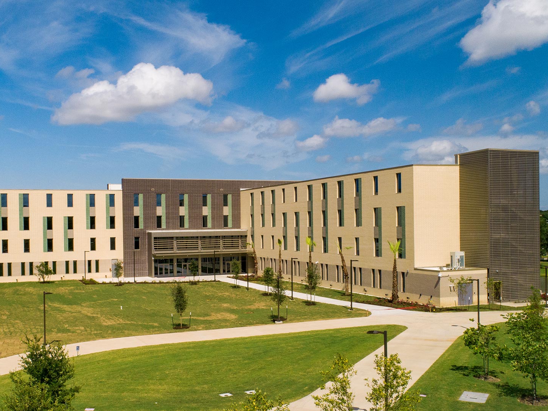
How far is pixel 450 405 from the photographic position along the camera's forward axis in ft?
69.3

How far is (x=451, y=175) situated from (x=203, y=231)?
36.8 m

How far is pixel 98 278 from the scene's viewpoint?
6650 centimetres

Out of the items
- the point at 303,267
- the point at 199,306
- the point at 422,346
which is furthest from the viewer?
the point at 303,267

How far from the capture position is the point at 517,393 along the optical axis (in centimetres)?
2302

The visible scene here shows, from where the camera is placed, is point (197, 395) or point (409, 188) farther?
point (409, 188)

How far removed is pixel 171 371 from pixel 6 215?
47898mm

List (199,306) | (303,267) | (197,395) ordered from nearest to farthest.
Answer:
(197,395) < (199,306) < (303,267)

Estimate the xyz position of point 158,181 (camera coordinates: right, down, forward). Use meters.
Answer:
(-17.66, -3.68, 70.88)

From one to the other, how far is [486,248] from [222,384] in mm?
32808

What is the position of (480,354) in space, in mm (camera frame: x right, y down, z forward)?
(11874, 8624, 27829)

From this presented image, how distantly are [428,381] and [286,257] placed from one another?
43488 mm

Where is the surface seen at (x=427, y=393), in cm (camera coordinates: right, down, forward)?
(715, 882, 2245)

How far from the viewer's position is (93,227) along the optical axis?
6707 cm

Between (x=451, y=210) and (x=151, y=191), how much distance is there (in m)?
42.5

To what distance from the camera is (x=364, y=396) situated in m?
21.9

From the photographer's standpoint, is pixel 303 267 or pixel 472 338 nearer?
pixel 472 338

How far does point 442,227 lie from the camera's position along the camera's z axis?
160 ft

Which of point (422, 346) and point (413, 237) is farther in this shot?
point (413, 237)

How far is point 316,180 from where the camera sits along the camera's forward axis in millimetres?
60928

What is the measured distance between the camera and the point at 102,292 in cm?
5399

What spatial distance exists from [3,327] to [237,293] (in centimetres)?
2595

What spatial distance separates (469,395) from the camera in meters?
22.6
